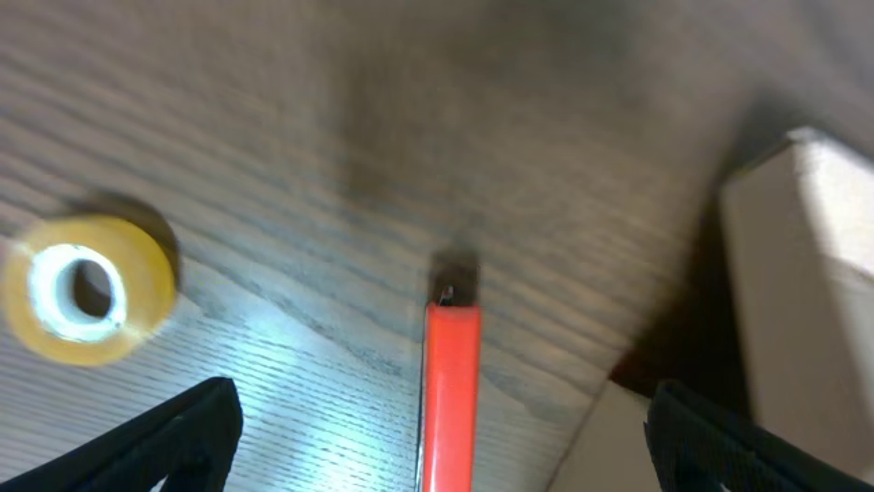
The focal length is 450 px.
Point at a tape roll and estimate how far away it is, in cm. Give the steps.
Location: (77, 336)
Endpoints: (88, 216), (88, 365)
Size in pixels = 365 - 216 = 149 px
Actual size: about 5.8 cm
Distance from the camera = focal length * actual size / size in pixels = 450 * 5.8 / 149 = 17.5 cm
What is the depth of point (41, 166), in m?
0.174
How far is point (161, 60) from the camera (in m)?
0.174
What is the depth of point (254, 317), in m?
0.194
